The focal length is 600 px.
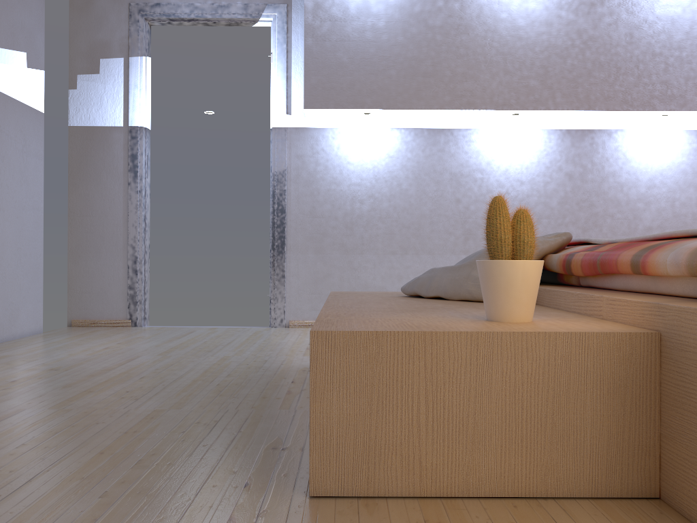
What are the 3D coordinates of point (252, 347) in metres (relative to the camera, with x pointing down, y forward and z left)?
(0.43, 3.03, 0.48)

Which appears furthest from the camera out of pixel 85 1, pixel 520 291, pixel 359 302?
pixel 85 1

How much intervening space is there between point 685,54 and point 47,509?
13.5ft

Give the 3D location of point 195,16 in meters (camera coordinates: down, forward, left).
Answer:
(-1.60, 3.94, 1.00)

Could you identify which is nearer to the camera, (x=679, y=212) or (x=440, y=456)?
(x=440, y=456)

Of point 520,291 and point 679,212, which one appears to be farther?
point 679,212

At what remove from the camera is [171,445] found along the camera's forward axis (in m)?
1.42

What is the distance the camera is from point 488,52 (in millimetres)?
3728

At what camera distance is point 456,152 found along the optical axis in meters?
3.95

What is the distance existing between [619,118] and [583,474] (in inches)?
134

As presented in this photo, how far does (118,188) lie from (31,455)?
2.87 metres

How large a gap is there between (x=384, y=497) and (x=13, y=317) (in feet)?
9.47

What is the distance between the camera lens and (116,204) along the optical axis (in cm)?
394

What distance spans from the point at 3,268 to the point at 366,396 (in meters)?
2.79

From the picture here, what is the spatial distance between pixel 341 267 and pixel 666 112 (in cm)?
225

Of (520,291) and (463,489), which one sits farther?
(520,291)

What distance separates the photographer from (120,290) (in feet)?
12.9

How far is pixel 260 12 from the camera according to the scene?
3937mm

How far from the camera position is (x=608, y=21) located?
3.73 meters

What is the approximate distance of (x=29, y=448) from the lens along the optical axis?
1387mm

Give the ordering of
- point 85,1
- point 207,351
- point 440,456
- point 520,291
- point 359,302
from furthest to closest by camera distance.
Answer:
point 85,1 → point 207,351 → point 359,302 → point 520,291 → point 440,456

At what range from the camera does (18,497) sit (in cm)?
110

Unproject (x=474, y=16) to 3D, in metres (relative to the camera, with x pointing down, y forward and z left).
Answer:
(-1.51, 3.73, -0.78)
